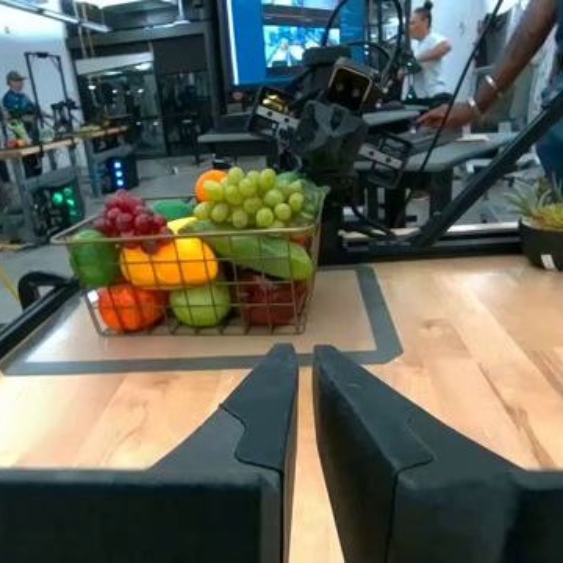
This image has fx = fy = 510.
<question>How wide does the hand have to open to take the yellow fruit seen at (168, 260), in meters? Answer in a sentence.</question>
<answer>The real-world width of the yellow fruit seen at (168, 260) is close to 0.049m.</answer>
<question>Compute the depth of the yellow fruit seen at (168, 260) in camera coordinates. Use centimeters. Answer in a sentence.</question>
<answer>Relative to the camera, the yellow fruit seen at (168, 260) sits at a depth of 51.7cm.</answer>
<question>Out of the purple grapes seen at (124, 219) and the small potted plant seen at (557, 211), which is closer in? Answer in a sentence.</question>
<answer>Of the two, the purple grapes seen at (124, 219) and the small potted plant seen at (557, 211), the one nearest the camera is the purple grapes.</answer>
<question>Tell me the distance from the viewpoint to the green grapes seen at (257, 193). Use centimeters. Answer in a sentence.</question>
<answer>From the viewpoint of this photo, the green grapes seen at (257, 193) is 51.4cm away.</answer>
